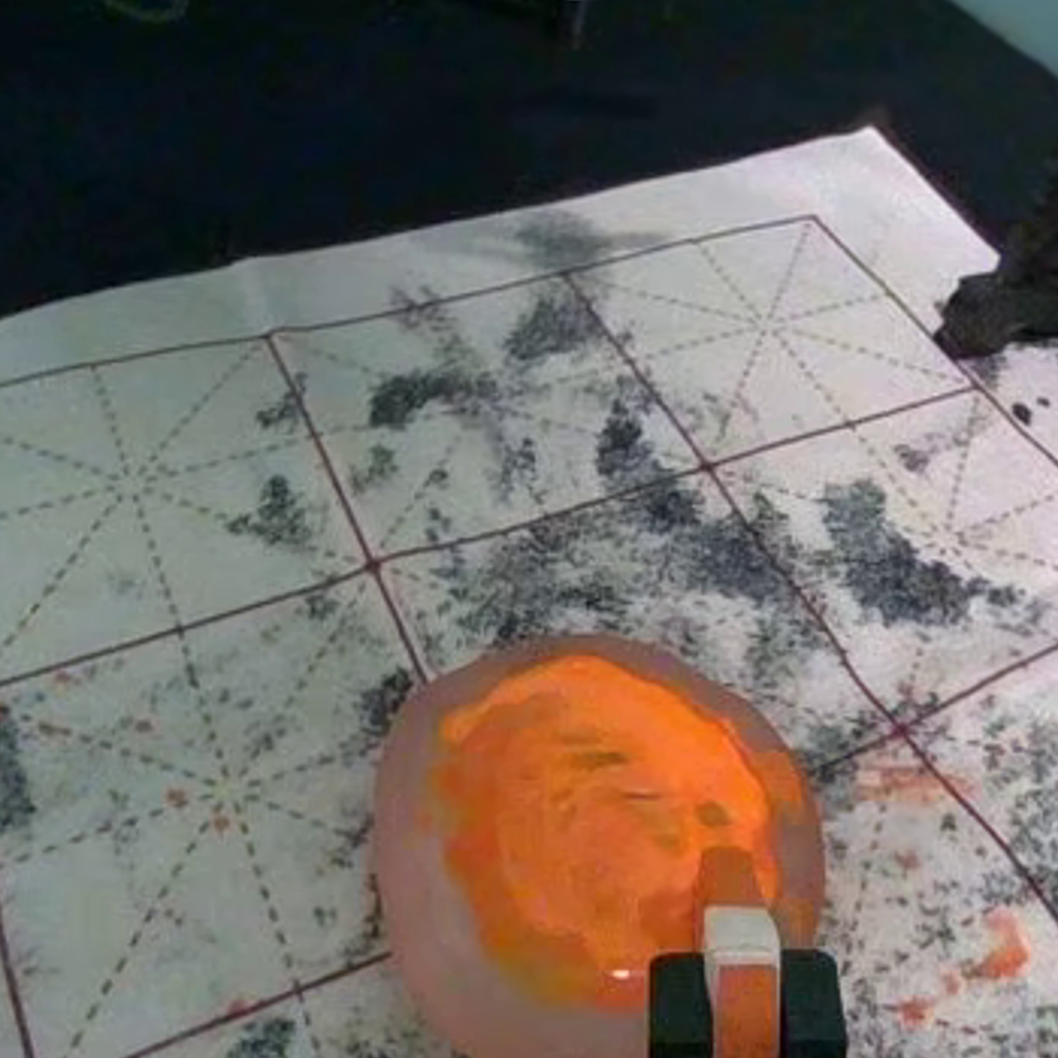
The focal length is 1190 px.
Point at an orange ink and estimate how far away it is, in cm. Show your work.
Pixel: (587, 787)
Edges: (474, 914), (723, 722)
Size in pixels = sqrt((723 - 474)^2 + (914 - 722)^2) = 314 px
True size: about 6.8 cm
Depth = focal length * true size / size in pixels = 1190 * 6.8 / 314 = 25.8 cm
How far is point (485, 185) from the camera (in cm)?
41.8
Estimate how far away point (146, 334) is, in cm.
35.1
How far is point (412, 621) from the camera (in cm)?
29.7
